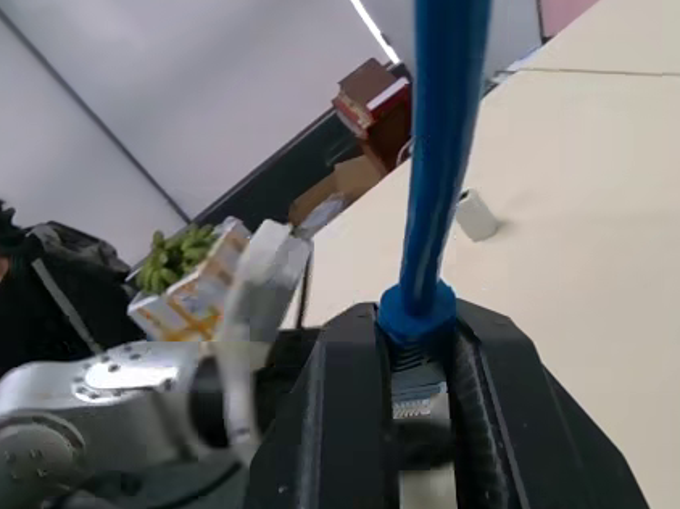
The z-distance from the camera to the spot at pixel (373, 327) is 8.4 centimeters.
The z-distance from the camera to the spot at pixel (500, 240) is 43.6 centimeters.
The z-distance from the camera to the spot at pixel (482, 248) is 44.3 centimeters.
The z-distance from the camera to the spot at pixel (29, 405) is 27.9 centimeters.
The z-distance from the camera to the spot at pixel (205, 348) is 29.7 centimeters.
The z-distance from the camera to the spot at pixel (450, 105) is 6.1 centimeters.
